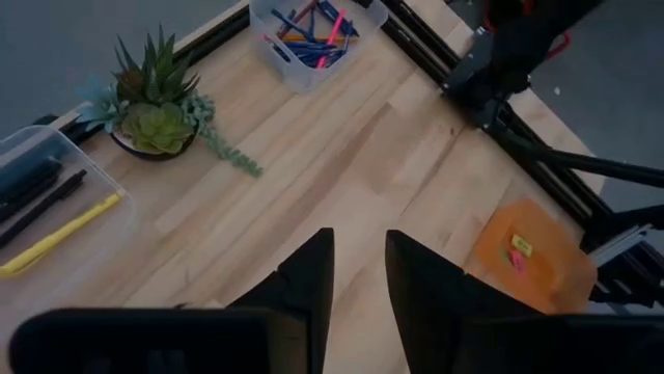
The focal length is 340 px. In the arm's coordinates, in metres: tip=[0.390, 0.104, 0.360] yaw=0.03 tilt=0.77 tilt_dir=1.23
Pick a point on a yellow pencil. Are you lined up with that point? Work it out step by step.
Yellow pencil: at (24, 260)
Spot straight below the gripper: (248, 300)
Offset right in the picture ≈ -0.241 m
Offset up in the picture ≈ 0.035 m
Picture right, in the arm's axes = (cos(yaw), sin(yaw)) = (cos(0.03), sin(0.03)) = (1.000, 0.030)
Picture up, in the arm's axes = (-sin(yaw), cos(yaw)) = (-0.030, 1.000)
Move = offset right · picture right + offset up · picture up = -0.241 · (1.000, 0.030) + 0.035 · (-0.030, 1.000) = (-0.242, 0.028) m
Goal = tip + move = (0.390, 0.104) + (-0.242, 0.028) = (0.148, 0.132) m
Length of the move = √((-0.242)² + 0.028²) = 0.244 m
Lined up (within 0.02 m)? 0.244 ≥ 0.02, so no
